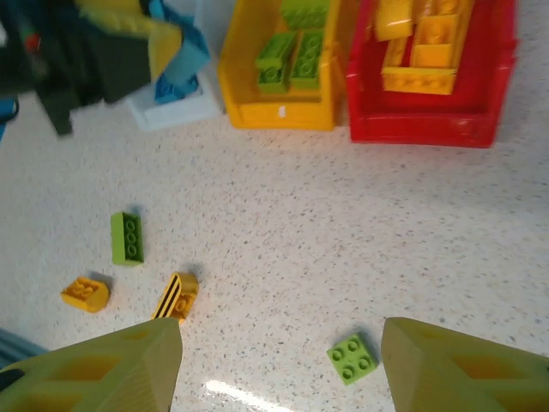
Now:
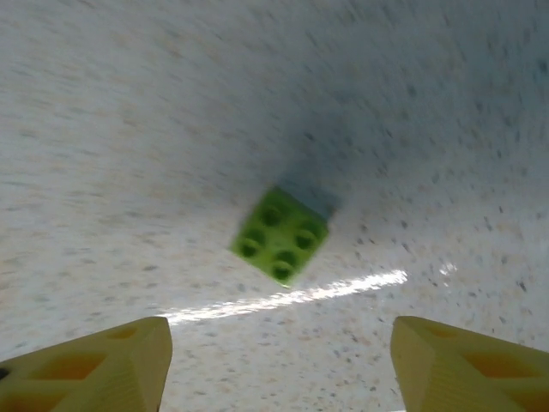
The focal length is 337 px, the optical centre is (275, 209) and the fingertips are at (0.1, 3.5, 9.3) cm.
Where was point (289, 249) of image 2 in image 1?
[354, 366]
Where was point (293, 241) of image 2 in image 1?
[357, 363]
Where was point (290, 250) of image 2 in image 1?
[354, 366]
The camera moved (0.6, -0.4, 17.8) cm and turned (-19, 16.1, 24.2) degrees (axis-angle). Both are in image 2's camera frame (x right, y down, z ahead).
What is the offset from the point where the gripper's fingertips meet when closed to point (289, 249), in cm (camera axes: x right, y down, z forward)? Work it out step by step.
In image 1: (354, 366)
Lens distortion: small
With the camera's turn undone = (354, 366) rotated by (19, -16.1, -24.2) degrees = (286, 222)
Disparity in y = 222 - 249 = -27 px
Pixels from centre = 222 - 209 = 13 px
Depth = (focal length × move down - pixels from centre × move ahead) / disparity = (337 × (-0.4) - 13 × 17.8) / (-27) = (-134.8 - 231.4) / (-27) = -366.2 / (-27) = 13.6 cm
Right of the camera = (x - centre x) × depth / focal length = (289 - 275) × 13.6 / 337 = 0.6 cm
Down from the camera = (y - centre y) × depth / focal length = (249 - 209) × 13.6 / 337 = 1.6 cm
From the fingertips = (right, down, depth) - fingertips = (0.6, 1.6, 13.6) - (0.1, 3.5, 9.3) = (0.5, -1.9, 4.3) cm
Would closing now pinch that exact spot? no
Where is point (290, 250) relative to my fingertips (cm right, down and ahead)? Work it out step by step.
In image 1: (354, 366)
Lens distortion: small
With the camera's turn undone = (354, 366) rotated by (19, -16.1, -24.2) degrees = (286, 222)
Disparity in y = 222 - 250 = -28 px
Pixels from centre = 222 - 209 = 13 px
Depth = (focal length × move down - pixels from centre × move ahead) / disparity = (337 × (-0.4) - 13 × 17.8) / (-28) = (-134.8 - 231.4) / (-28) = -366.2 / (-28) = 13.1 cm
Right of the camera = (x - centre x) × depth / focal length = (290 - 275) × 13.1 / 337 = 0.6 cm
Down from the camera = (y - centre y) × depth / focal length = (250 - 209) × 13.1 / 337 = 1.6 cm
From the fingertips = (right, down, depth) - fingertips = (0.6, 1.6, 13.1) - (0.1, 3.5, 9.3) = (0.5, -1.9, 3.8) cm
Would closing now pinch that exact spot? no
